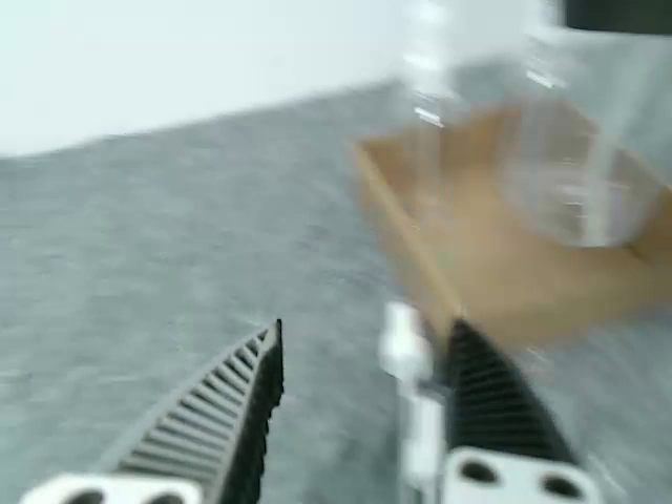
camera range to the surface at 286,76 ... 18.2 inches.
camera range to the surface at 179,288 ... 11.2 inches.
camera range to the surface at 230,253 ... 11.6 inches.
